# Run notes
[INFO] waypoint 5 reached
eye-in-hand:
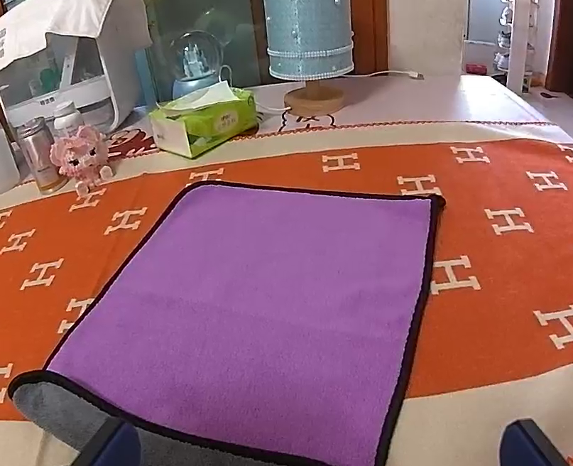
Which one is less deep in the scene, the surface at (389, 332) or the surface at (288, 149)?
The surface at (389, 332).
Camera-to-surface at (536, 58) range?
107.3 in.
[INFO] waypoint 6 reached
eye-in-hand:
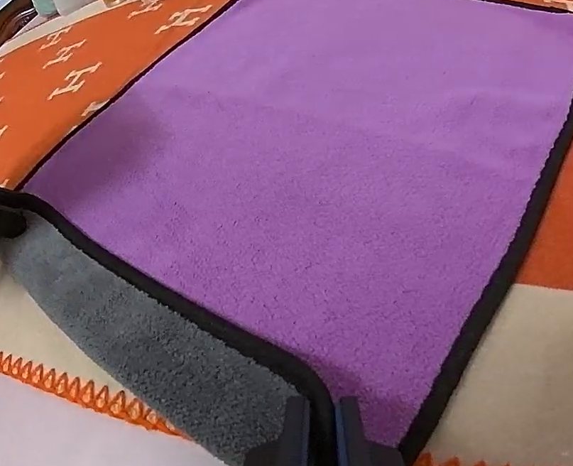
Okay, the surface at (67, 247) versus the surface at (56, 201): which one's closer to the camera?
The surface at (67, 247).
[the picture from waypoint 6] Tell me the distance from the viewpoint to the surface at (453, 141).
7.6 in.
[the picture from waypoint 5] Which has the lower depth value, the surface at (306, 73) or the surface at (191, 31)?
The surface at (306, 73).
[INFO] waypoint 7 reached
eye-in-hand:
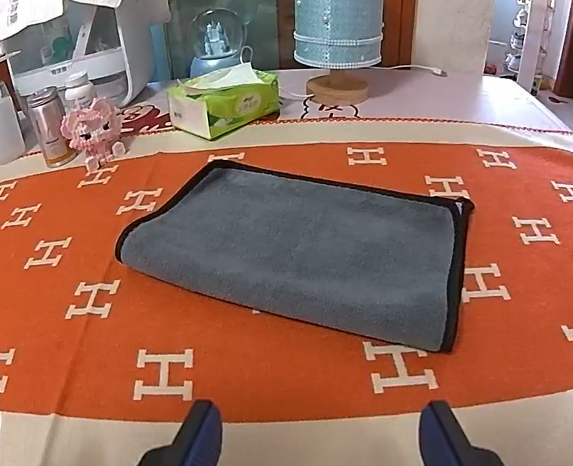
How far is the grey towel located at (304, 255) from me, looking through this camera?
14.8 in.
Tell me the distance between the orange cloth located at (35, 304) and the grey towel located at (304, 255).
10.4 in.
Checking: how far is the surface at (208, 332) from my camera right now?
13.0 in.
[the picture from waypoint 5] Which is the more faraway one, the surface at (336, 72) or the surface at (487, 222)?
The surface at (336, 72).
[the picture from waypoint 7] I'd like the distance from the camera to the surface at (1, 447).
9.9 in.
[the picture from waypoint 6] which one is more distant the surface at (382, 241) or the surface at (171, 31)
The surface at (171, 31).
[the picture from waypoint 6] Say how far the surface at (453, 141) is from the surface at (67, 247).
7.9 in.
